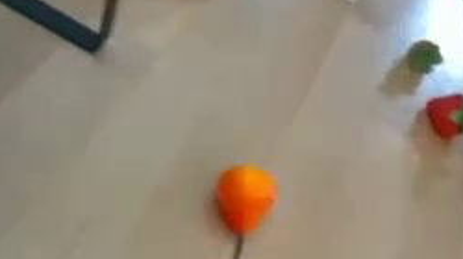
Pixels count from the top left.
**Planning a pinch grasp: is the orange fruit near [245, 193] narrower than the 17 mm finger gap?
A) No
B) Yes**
A)

